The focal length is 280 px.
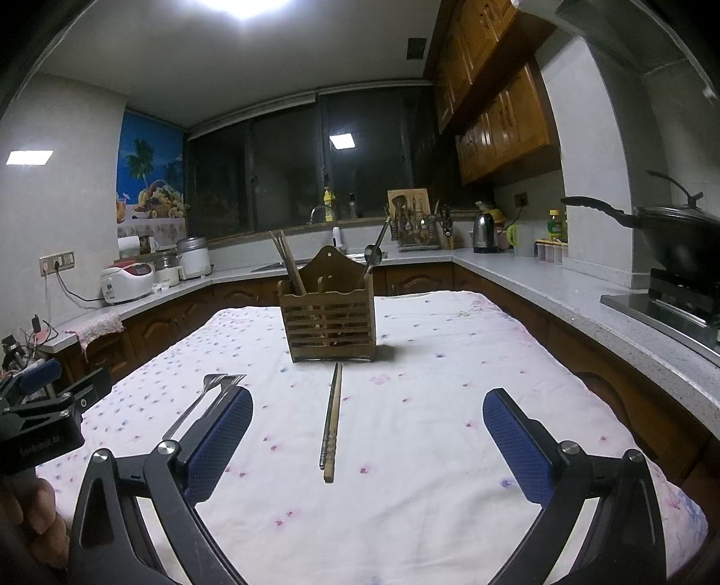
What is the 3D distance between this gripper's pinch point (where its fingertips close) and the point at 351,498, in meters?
0.135

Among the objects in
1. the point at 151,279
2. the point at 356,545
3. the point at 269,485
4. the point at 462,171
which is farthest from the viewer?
the point at 462,171

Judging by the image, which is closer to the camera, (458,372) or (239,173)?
(458,372)

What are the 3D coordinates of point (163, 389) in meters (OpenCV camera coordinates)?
(-0.342, 0.137, 0.361)

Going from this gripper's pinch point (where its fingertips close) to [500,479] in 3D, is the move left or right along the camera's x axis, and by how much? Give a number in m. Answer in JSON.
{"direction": "right", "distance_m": 0.113}

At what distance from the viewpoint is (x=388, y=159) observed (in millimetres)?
1934

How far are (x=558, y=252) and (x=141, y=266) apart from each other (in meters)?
1.999

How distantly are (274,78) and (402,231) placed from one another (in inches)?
62.74

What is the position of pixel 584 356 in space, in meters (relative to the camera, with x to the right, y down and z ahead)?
(0.390, 0.086, 0.376)

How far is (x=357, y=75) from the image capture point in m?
1.627

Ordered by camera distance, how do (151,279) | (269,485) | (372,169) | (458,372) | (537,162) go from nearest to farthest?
(269,485) → (458,372) → (537,162) → (151,279) → (372,169)

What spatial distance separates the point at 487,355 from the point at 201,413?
16.98 inches

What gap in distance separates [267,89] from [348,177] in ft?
3.527

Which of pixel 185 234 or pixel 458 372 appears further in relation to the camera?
pixel 185 234

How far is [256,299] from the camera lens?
5.026 ft

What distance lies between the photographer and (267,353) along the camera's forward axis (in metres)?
0.496

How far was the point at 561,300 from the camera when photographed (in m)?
0.462

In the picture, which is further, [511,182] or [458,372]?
[511,182]

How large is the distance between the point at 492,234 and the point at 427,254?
0.394 m

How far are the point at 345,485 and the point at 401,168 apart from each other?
7.042ft

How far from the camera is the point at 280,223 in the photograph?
6.913ft

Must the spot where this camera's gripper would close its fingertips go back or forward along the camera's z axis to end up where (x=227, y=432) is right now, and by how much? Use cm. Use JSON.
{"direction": "back", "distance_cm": 5.0}

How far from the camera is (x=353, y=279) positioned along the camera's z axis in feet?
1.559

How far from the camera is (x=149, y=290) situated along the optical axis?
1.189m

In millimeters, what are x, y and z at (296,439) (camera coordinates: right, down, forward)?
(-75, 140, 265)

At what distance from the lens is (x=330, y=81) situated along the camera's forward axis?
1.674 meters

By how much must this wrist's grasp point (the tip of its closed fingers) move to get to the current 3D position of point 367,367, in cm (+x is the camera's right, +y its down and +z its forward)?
(0.1, 5.4, 28.8)
